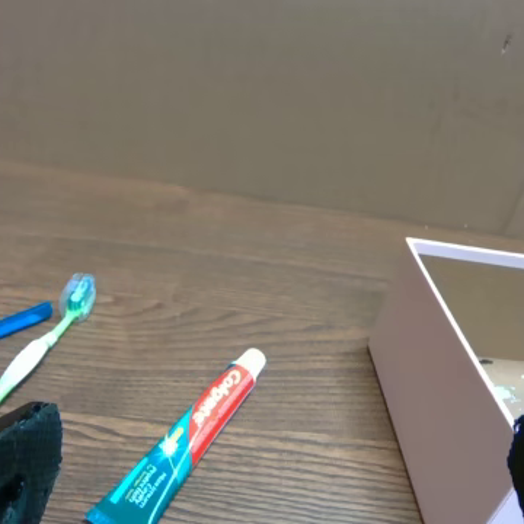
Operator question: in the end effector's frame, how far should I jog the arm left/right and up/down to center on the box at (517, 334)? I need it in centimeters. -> Move 19 centimetres right and 15 centimetres down.
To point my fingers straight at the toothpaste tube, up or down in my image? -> Nudge it down.
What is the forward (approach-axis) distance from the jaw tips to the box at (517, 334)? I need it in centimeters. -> 26 centimetres or so.
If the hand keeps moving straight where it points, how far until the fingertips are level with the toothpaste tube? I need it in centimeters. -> 9 centimetres ahead.
